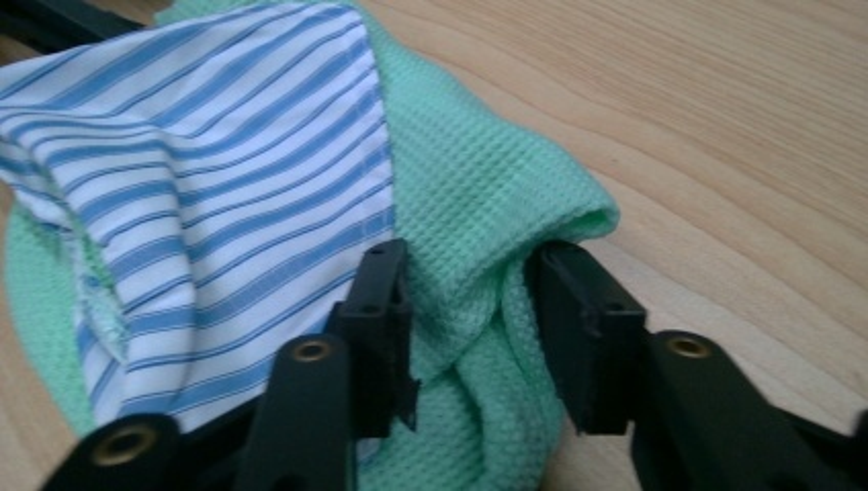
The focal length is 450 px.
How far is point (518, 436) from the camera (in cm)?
8.0
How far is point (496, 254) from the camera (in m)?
0.087
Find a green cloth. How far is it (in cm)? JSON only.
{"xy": [496, 193], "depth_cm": 9.1}
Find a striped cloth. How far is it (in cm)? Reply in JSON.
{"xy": [193, 138], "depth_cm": 12.2}
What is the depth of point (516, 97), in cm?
14.7
